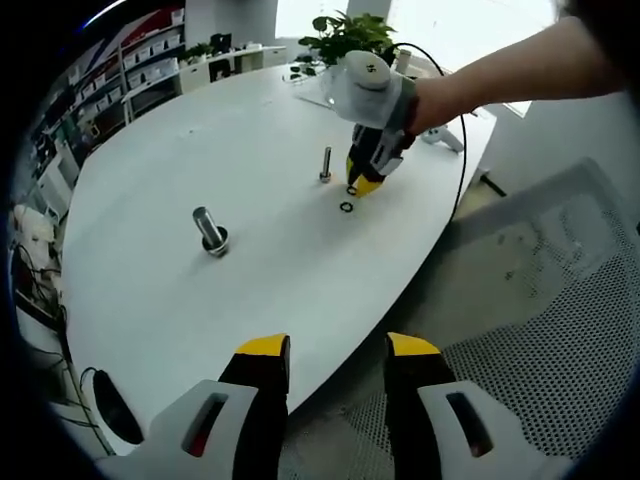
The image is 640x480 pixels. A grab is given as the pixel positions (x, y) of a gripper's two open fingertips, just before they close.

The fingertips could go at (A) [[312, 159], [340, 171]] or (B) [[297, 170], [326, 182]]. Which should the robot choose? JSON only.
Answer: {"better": "A", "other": "misses"}

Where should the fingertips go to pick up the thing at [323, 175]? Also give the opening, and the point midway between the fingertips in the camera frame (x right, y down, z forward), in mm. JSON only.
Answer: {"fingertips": [[314, 170], [337, 160]], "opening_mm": 47, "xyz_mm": [-10, -118, 306]}

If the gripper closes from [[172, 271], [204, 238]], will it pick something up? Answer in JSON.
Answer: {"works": false, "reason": "finger_hits_object"}

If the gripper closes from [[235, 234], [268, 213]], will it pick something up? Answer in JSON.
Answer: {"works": false, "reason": "misses"}

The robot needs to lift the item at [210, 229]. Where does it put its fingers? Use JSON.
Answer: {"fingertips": [[192, 244], [226, 217]]}

